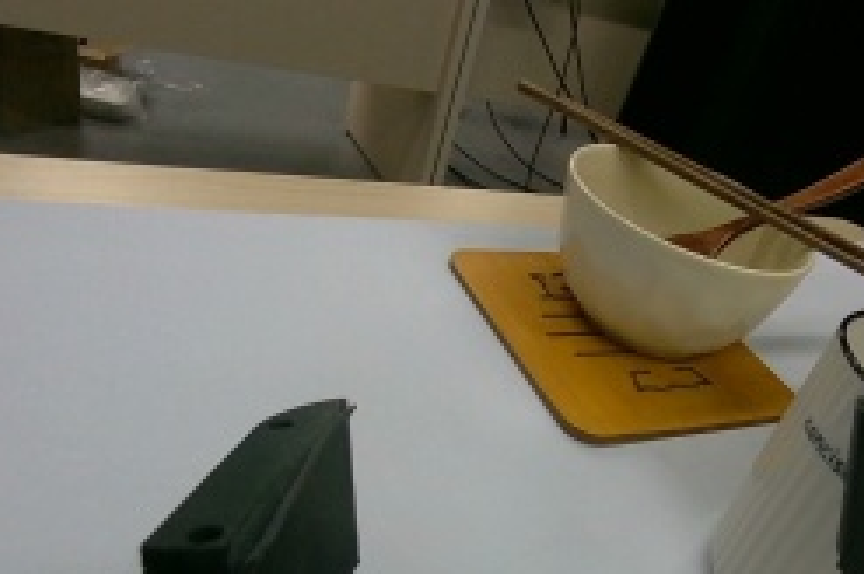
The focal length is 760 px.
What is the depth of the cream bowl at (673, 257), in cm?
32.9
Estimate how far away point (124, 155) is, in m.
1.70
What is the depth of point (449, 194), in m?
0.49
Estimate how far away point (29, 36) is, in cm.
152.7
